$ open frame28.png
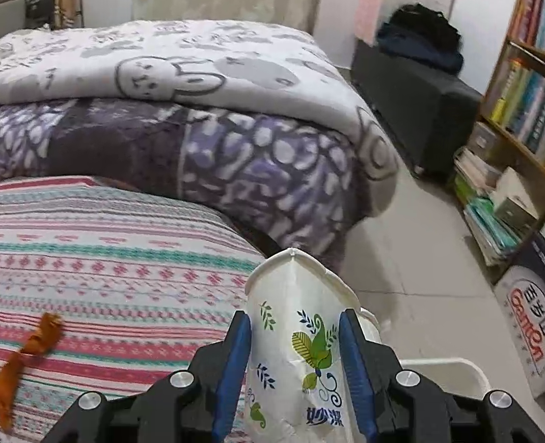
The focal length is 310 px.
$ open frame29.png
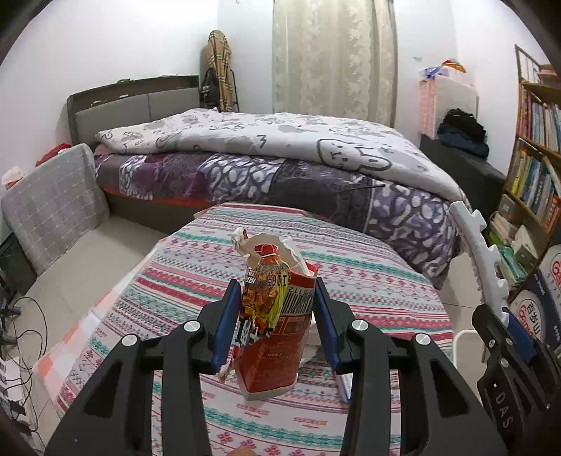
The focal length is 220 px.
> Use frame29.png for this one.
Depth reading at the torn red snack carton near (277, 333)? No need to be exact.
The torn red snack carton near (277, 333) sits about 91 mm away.
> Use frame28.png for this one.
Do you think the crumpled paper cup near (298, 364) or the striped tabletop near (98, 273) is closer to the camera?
The crumpled paper cup, it seems.
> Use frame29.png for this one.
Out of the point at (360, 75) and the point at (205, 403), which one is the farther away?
The point at (360, 75) is the more distant one.
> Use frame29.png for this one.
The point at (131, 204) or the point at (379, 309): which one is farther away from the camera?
It would be the point at (131, 204).
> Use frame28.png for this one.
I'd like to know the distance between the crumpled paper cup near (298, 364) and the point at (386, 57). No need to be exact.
That's roughly 1716 mm.
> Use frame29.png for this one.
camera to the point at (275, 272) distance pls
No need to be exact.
Roughly 95 mm from the viewpoint.
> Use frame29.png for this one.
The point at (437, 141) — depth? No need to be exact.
That's 1318 mm.
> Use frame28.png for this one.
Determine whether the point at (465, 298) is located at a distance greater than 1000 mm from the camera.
No
